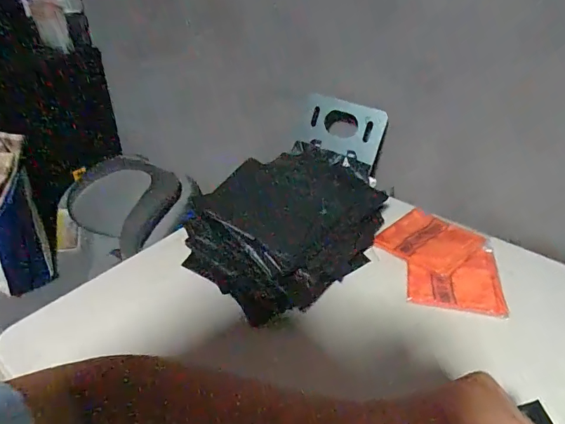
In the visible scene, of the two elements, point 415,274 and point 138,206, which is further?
point 138,206

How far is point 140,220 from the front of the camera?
3.857 ft

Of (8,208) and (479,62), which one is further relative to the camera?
(8,208)

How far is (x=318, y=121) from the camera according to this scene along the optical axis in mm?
720

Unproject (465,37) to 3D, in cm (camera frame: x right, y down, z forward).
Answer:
(25.3, -24.0, 57.2)

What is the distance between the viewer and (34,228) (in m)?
1.102

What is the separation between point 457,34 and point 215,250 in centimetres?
43.6

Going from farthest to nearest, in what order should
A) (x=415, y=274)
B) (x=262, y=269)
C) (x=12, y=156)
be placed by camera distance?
(x=12, y=156) → (x=415, y=274) → (x=262, y=269)

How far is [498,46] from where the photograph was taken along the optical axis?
565 mm

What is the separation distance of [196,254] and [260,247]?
9.3 cm

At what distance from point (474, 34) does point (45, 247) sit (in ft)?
3.856

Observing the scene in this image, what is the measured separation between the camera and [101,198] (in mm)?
1120

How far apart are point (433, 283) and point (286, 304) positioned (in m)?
0.203

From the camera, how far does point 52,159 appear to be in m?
1.028

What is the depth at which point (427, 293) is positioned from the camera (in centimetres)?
54.8

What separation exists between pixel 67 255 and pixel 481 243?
112.7 cm

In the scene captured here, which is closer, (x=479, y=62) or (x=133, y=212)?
(x=479, y=62)

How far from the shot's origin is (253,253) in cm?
51.6

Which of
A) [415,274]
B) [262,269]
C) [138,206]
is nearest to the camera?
[262,269]

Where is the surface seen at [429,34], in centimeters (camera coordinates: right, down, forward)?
(20.3, -24.5, 57.2)

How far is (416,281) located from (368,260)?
74 millimetres

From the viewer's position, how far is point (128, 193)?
3.601ft

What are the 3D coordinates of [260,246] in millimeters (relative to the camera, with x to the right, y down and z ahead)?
(-27, 42, 515)
